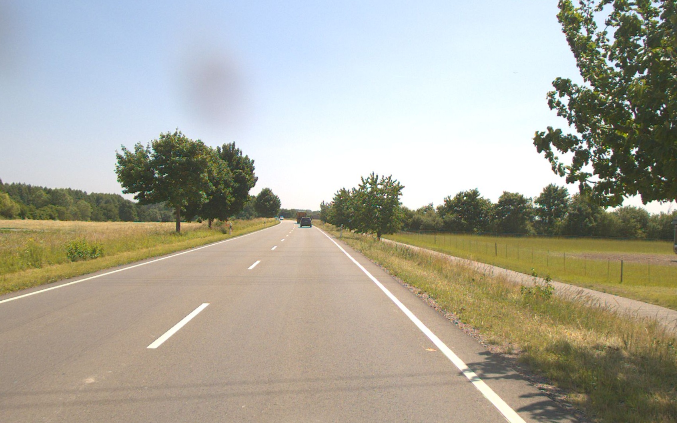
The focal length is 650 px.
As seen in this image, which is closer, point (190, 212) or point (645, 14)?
point (645, 14)

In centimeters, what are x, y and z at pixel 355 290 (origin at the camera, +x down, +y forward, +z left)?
(164, 1406, -36)

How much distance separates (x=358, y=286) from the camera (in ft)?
48.6

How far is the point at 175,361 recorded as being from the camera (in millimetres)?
6835

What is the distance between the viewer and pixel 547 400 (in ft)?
18.0

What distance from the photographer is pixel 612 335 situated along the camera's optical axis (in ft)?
30.7

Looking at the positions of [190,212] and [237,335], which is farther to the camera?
[190,212]

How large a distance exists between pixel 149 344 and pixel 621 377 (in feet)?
17.3

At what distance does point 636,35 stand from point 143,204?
39.5 metres

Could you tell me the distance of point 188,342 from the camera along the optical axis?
7.99 metres

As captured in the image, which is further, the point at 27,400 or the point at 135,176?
the point at 135,176

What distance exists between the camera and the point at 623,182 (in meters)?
7.89

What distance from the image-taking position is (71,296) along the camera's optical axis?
12254 millimetres

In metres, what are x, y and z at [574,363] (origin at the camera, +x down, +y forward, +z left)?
(1.59, 7.09, -2.58)

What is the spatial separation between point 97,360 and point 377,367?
9.90 ft

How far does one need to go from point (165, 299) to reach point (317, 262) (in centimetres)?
1099

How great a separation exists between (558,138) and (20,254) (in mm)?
15711

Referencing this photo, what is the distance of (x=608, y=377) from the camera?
645 centimetres

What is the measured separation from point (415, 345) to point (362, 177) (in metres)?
44.2

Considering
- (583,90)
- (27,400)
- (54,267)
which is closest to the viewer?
(27,400)

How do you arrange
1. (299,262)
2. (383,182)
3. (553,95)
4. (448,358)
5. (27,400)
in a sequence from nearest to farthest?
(27,400)
(448,358)
(553,95)
(299,262)
(383,182)

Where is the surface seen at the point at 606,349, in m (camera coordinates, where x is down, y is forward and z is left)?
(1.62, 7.98, -3.30)

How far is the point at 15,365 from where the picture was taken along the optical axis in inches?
259
